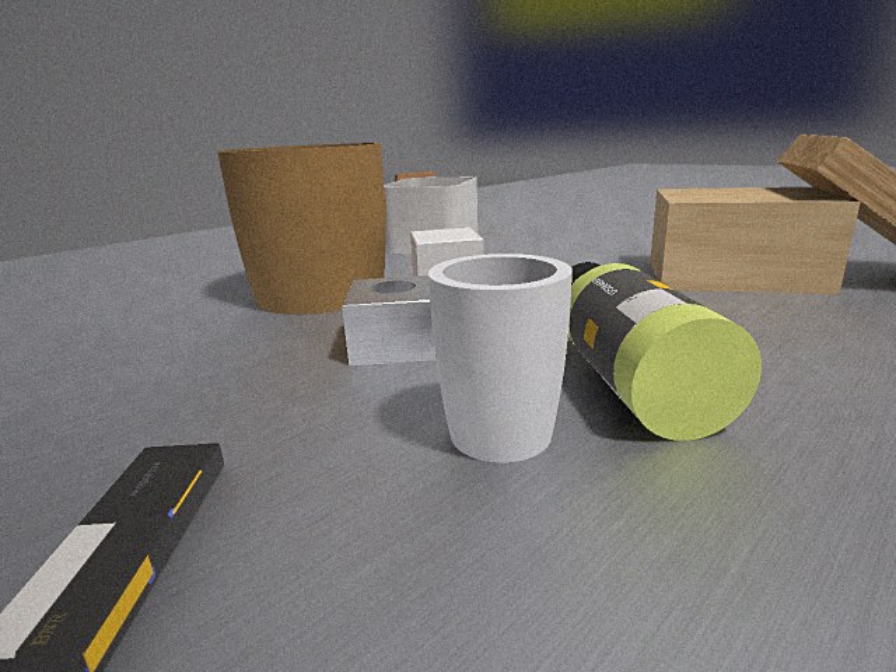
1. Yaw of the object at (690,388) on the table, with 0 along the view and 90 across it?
around 5 degrees
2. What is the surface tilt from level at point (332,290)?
around 82 degrees
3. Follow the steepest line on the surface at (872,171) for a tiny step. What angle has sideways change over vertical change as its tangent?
around 0 degrees
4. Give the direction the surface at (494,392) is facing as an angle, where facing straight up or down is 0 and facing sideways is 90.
around 85 degrees
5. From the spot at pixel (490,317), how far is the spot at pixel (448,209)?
around 0.32 m
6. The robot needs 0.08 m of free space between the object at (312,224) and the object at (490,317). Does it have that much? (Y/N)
Y
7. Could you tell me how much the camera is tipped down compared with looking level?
around 21 degrees
